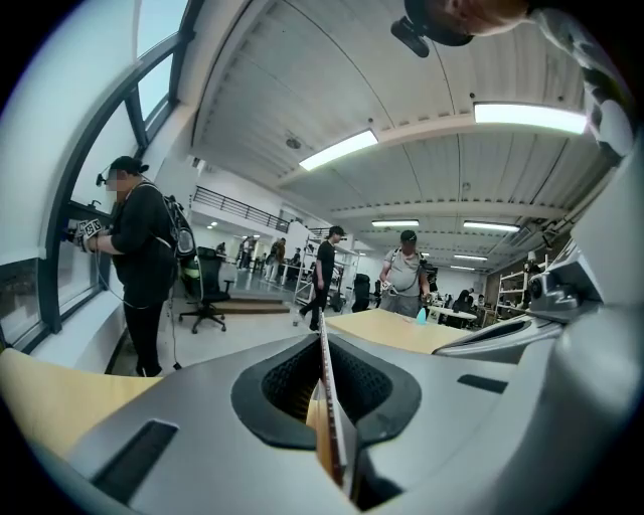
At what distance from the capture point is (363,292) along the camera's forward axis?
281.0 centimetres

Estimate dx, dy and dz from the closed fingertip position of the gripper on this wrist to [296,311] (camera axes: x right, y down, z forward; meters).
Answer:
(-0.554, 1.042, 3.174)

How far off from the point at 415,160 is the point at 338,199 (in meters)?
2.044

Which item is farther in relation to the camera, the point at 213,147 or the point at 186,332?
the point at 213,147

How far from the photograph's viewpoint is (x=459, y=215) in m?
2.516

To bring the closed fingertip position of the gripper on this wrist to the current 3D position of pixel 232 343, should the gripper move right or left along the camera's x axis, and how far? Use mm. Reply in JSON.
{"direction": "left", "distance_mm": 998}

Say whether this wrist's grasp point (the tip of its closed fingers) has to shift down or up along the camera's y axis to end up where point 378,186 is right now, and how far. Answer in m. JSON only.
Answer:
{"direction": "up", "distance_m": 1.531}

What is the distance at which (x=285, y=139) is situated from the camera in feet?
6.284

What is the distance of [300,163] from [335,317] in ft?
6.907

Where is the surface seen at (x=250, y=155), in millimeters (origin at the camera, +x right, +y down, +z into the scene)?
(-1326, -2005, 2369)

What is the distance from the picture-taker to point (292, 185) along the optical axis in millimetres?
3322

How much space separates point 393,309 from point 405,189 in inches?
88.92

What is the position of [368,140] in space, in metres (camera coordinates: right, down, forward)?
(0.506, -1.293, 1.325)

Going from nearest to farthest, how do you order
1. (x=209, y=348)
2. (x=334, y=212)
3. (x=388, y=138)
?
(x=209, y=348)
(x=388, y=138)
(x=334, y=212)

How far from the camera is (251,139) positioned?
1942 millimetres

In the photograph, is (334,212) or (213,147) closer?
(213,147)

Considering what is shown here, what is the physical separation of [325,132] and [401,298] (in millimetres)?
2331

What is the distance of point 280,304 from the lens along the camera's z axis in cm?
328.4

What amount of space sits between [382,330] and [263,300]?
2649 mm

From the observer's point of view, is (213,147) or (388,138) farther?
(213,147)

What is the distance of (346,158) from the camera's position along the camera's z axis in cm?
215.0

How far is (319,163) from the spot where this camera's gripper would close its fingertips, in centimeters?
229.2

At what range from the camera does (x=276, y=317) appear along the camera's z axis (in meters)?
2.655

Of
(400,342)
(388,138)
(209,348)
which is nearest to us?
(400,342)

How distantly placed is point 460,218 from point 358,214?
251.7 centimetres

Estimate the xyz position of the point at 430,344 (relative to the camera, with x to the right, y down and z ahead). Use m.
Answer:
(0.600, 0.454, 0.675)

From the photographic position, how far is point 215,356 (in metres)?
1.151
